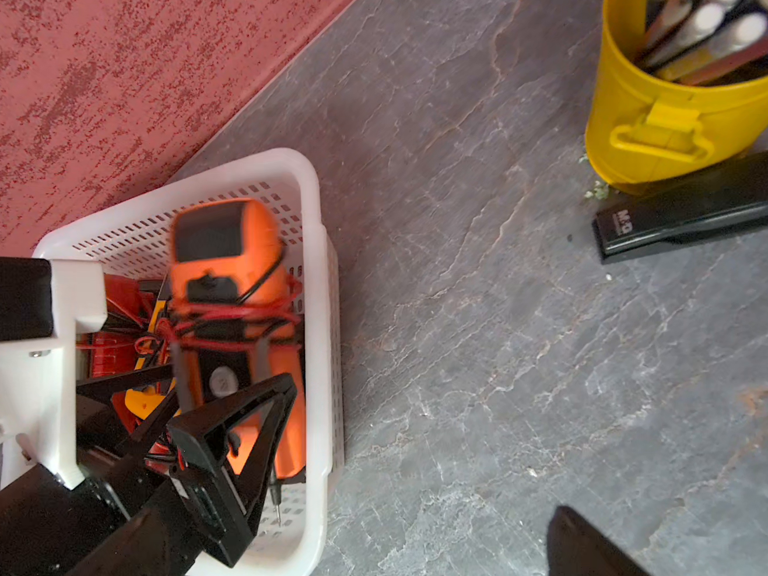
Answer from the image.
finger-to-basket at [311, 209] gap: 20 cm
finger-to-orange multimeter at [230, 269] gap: 18 cm
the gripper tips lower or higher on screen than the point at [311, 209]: lower
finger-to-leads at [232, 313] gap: 17 cm
